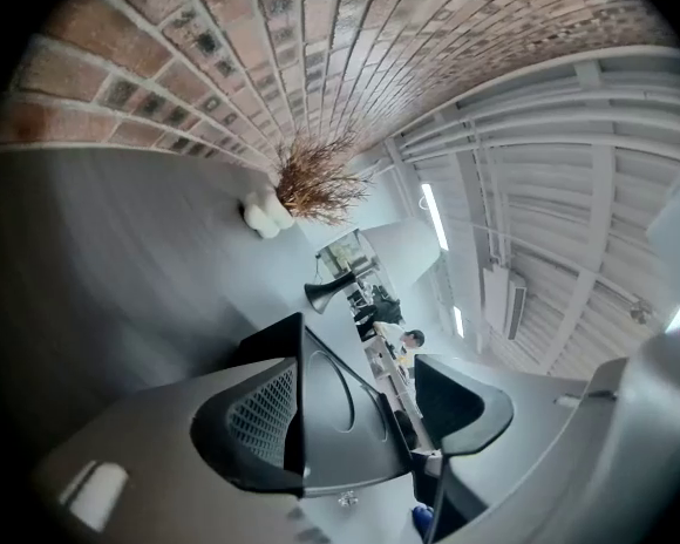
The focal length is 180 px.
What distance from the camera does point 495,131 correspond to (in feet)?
3.499

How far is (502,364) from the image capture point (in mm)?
3074

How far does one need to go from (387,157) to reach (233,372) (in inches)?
145.75

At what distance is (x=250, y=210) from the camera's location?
323 millimetres

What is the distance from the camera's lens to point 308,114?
1.779 feet

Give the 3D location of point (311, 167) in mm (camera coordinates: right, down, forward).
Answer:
(-55, -190, 292)

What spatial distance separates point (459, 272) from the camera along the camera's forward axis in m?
3.231

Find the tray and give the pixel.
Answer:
(337,403)

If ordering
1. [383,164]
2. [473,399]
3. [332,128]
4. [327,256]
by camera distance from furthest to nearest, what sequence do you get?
[327,256], [383,164], [332,128], [473,399]

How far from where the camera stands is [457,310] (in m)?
3.818

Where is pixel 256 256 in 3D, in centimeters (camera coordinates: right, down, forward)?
(-15.7, -2.9, 31.8)

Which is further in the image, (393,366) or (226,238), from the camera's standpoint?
(393,366)

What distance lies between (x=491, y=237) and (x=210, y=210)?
290.5 centimetres

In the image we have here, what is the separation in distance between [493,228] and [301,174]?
2.732m

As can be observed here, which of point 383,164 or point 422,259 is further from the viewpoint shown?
point 383,164

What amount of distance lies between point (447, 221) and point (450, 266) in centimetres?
115.4

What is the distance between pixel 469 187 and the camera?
1892mm

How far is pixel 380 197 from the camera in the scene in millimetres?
3516
